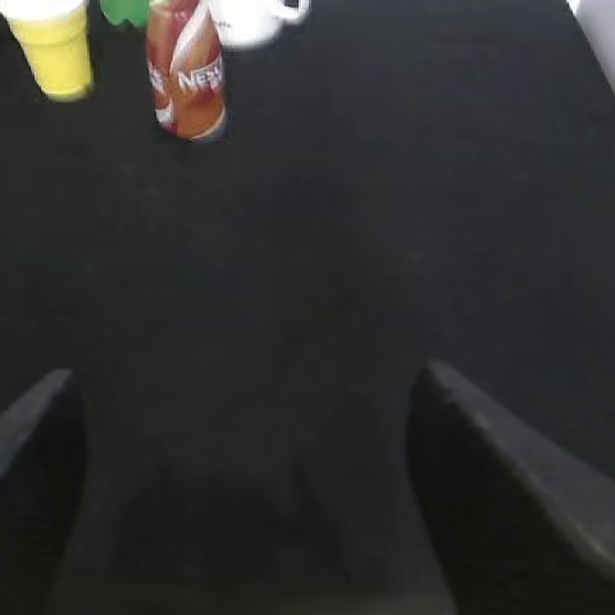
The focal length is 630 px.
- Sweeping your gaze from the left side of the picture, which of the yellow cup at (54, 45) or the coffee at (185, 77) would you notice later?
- the coffee
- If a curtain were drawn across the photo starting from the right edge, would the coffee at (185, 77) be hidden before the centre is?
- no
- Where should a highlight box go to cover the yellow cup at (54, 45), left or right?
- left
